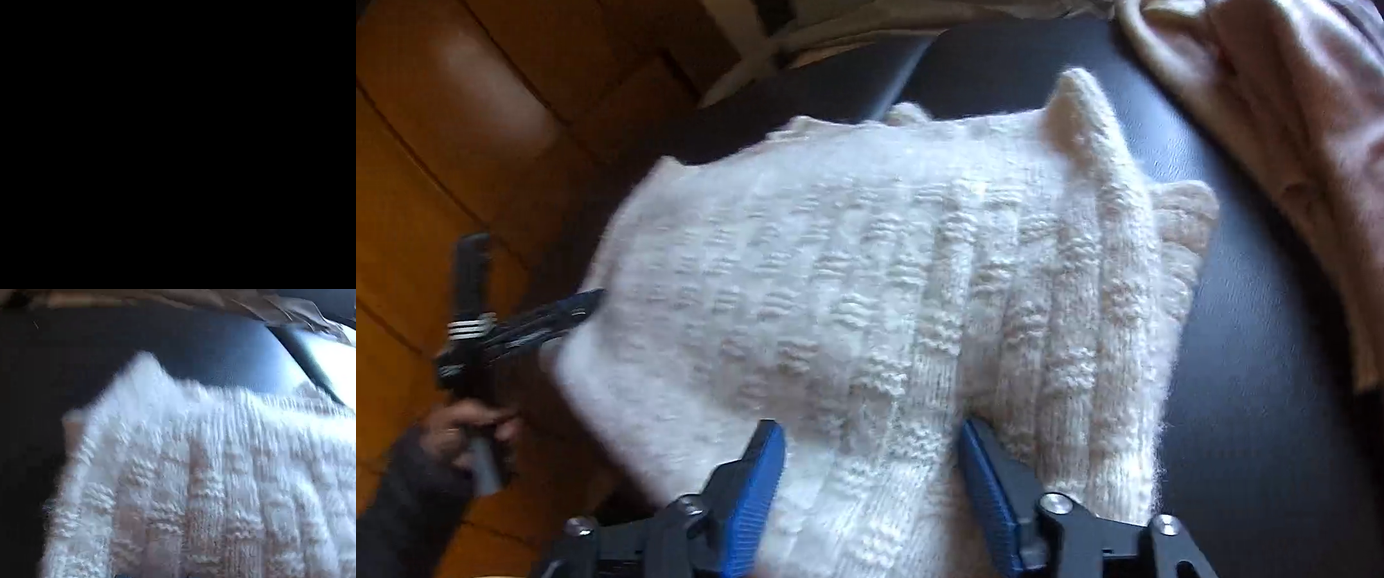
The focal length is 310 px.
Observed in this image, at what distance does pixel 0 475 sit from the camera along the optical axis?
0.188 metres

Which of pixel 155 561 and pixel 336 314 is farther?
pixel 336 314

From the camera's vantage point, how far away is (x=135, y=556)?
0.406 ft

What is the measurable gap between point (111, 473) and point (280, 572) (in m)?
0.097

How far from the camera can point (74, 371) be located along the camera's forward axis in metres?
0.302

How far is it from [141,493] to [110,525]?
0.91 inches

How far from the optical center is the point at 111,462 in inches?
6.30

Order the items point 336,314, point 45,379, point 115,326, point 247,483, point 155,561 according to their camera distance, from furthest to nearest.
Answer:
point 336,314, point 115,326, point 45,379, point 247,483, point 155,561

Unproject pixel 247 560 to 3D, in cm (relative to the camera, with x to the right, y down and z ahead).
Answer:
(3.2, 5.5, 12.6)

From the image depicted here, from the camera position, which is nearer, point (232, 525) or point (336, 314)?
point (232, 525)

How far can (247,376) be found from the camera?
0.328 metres

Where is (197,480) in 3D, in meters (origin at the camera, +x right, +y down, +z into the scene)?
(0.010, 0.024, 0.156)

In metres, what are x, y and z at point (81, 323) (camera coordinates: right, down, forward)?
(-0.132, -0.162, 0.406)

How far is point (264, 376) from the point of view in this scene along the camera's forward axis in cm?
33.4

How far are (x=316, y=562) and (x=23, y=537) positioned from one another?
0.160m

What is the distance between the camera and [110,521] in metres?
0.135

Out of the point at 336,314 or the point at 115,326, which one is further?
the point at 336,314

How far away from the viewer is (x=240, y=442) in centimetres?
18.2

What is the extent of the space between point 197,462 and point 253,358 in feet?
0.797

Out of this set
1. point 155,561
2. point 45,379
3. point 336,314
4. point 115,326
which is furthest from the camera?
point 336,314

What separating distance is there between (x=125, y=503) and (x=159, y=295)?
66.5 centimetres

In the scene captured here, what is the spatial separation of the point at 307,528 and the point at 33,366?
0.997 ft

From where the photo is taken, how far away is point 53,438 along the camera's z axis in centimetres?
22.1
